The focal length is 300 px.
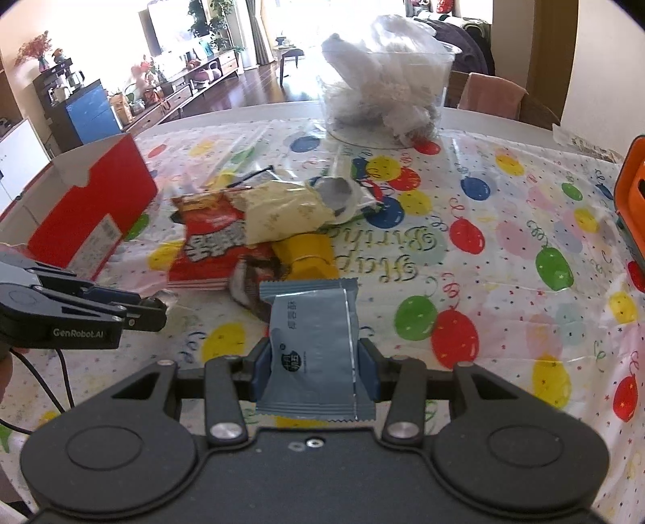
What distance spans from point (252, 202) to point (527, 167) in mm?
384

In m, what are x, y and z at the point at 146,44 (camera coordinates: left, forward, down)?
(1.857, 2.149, -2.523)

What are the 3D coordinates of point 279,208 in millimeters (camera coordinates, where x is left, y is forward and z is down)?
(31, 248, -56)

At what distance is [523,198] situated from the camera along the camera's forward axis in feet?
0.982

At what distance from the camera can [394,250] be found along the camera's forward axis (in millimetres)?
270

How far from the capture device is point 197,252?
0.818ft

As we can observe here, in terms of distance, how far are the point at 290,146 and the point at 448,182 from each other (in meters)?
0.232

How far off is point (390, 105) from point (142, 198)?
14.31 inches

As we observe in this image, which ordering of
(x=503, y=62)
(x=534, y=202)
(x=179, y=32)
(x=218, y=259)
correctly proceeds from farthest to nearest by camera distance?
(x=179, y=32)
(x=503, y=62)
(x=534, y=202)
(x=218, y=259)

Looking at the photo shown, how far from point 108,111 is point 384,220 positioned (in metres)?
2.586

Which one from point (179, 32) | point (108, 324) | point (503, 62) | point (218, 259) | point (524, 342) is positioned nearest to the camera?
point (108, 324)

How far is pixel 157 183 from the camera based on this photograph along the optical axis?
1.368 feet

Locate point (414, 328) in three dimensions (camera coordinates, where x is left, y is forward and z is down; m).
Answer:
(-0.075, 0.220, 0.041)

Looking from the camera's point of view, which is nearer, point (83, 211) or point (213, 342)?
point (213, 342)

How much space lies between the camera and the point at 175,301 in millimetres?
263

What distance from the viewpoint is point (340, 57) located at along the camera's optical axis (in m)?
0.292

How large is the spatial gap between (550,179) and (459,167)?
15.1 cm

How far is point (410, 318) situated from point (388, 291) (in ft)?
0.100

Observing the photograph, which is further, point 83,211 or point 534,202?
point 534,202

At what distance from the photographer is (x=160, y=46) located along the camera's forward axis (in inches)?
92.19

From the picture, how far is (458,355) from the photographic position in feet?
0.657

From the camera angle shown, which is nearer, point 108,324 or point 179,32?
point 108,324

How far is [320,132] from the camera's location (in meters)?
0.438
